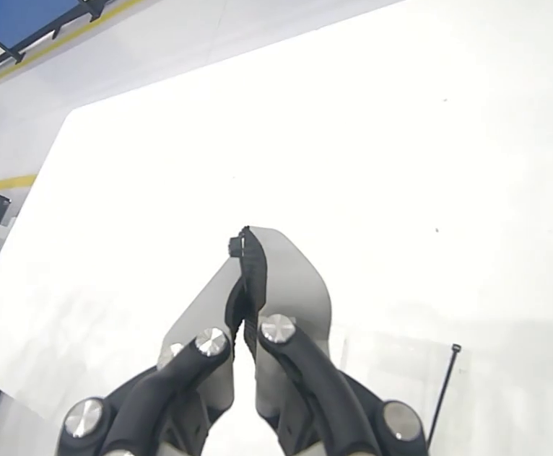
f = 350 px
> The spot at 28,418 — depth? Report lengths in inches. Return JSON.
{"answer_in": 53.7}
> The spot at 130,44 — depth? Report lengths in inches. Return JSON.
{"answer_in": 85.1}
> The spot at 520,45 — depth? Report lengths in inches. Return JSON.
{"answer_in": 13.1}
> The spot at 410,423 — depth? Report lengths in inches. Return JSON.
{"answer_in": 2.8}
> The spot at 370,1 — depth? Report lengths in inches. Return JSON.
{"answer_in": 55.2}
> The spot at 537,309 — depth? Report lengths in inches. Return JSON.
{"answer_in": 9.4}
